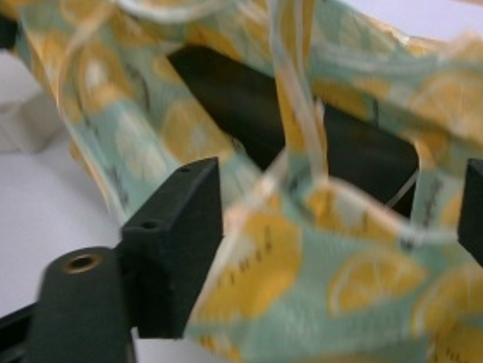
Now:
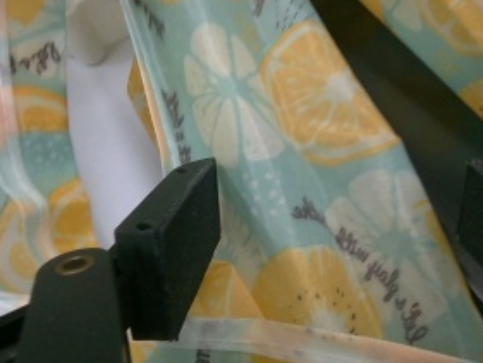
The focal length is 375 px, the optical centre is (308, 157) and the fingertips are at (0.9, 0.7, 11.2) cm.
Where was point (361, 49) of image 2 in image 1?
[236, 78]
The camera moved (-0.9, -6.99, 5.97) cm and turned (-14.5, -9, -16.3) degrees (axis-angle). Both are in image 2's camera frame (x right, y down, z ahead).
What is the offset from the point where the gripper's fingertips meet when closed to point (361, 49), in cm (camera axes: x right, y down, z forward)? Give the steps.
Same point in image 1: (236, 78)
Lens distortion: small
Corrected for the turn = (236, 78) rotated by (14.5, 9, 16.3) degrees = (333, -37)
Shift in y = -37 - 49 = -86 px
Pixels from centre = -37 - 157 = -194 px
Depth = (focal length * move down - pixels from centre * move ahead) / shift = (375 * (-6.99) - (-194) * 5.97) / (-86) = (-2621.25 - (-1158.18)) / (-86) = -1463.07 / (-86) = 17.0 cm
Right of the camera = (x - centre x) * depth / focal length = (361 - 308) * 17.0 / 375 = 2.4 cm
Down from the camera = (y - centre y) * depth / focal length = (49 - 157) * 17.0 / 375 = -4.9 cm
From the fingertips = (right, down, depth) - fingertips = (2.4, -4.9, 17.0) - (0.9, 0.7, 11.2) = (1.5, -5.6, 5.8) cm
Would closing now pinch that exact spot? no
